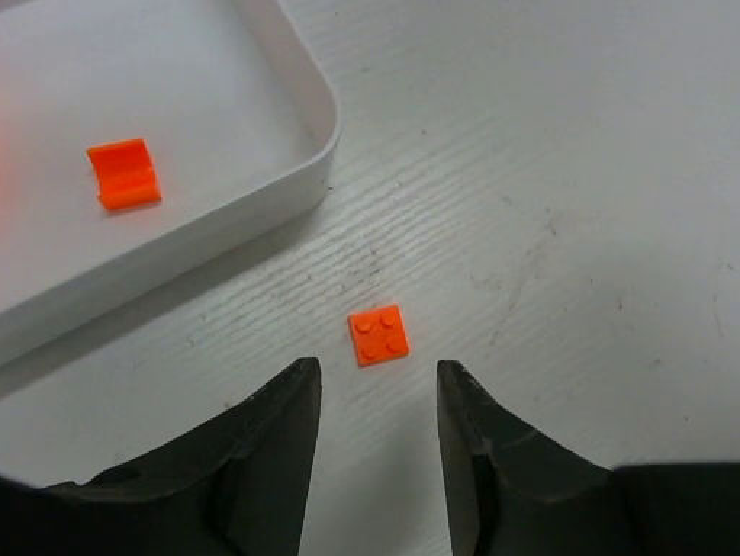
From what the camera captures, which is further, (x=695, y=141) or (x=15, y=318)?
(x=695, y=141)

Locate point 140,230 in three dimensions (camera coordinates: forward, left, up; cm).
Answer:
(17.3, 6.8, 1.4)

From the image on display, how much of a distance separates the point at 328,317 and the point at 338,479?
4.9 centimetres

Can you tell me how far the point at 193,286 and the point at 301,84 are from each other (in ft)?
0.224

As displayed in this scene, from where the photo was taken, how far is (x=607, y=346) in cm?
18.7

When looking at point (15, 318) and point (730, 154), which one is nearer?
point (15, 318)

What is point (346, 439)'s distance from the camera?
0.559ft

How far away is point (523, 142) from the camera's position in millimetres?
199

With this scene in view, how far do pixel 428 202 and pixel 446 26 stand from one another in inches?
2.62

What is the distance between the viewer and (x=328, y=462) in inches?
6.63

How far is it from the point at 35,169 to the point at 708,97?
23.6 centimetres

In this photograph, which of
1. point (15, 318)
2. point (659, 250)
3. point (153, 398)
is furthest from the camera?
point (659, 250)

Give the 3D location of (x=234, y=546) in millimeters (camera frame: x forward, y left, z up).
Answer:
(73, 18, -35)

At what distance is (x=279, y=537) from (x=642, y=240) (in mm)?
162

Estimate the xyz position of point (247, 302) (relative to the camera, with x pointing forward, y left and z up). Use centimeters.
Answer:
(17.5, 3.7, -0.8)

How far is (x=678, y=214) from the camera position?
202 mm

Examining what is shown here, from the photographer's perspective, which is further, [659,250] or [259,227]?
[659,250]

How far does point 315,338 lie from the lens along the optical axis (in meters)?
0.176

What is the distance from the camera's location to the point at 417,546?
0.545 ft

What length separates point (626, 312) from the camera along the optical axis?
0.191 metres

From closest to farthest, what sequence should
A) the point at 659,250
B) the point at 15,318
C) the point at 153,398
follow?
the point at 15,318 < the point at 153,398 < the point at 659,250

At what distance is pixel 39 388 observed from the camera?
0.163 m

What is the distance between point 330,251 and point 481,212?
5.3 centimetres
